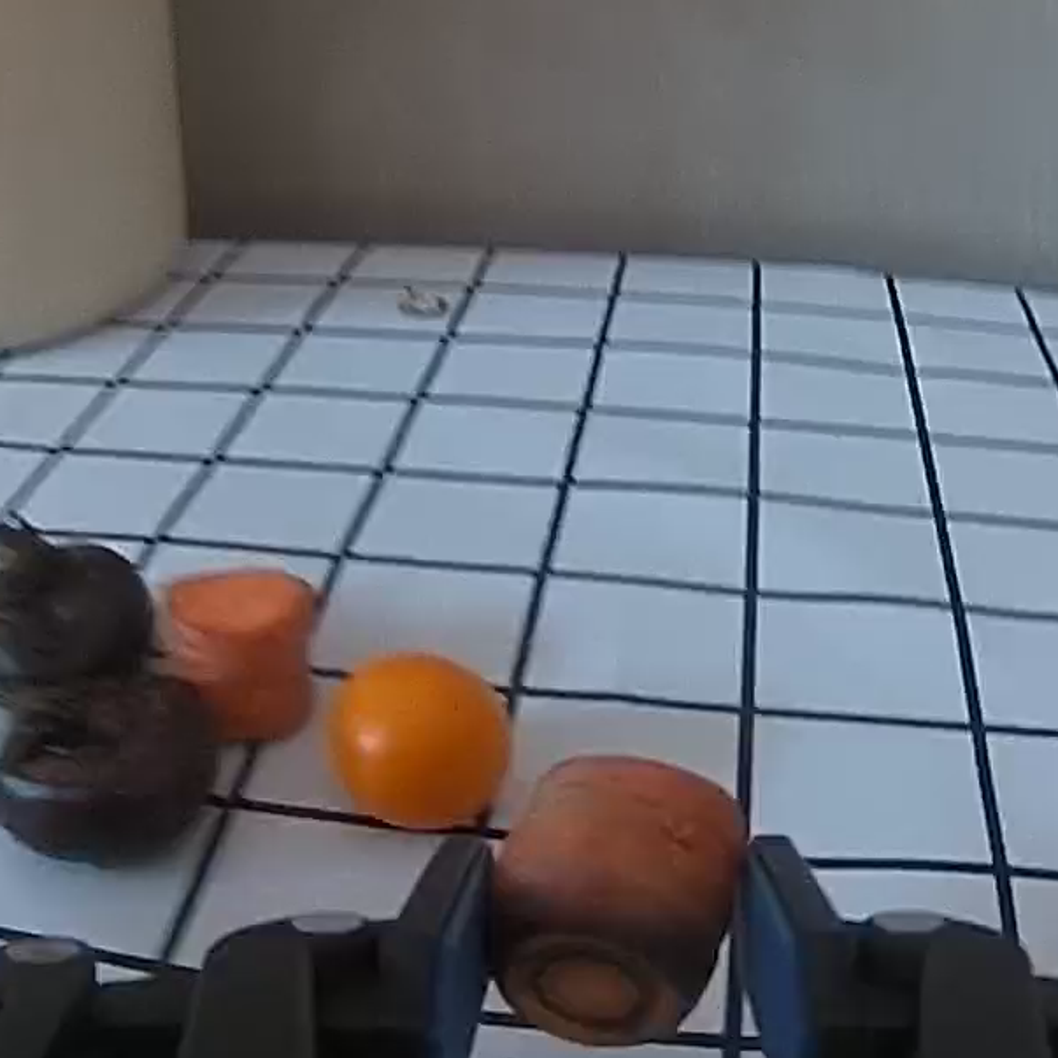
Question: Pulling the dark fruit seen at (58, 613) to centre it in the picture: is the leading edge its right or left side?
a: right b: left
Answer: a

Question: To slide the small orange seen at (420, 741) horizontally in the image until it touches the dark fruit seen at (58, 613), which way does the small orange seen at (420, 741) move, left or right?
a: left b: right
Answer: a

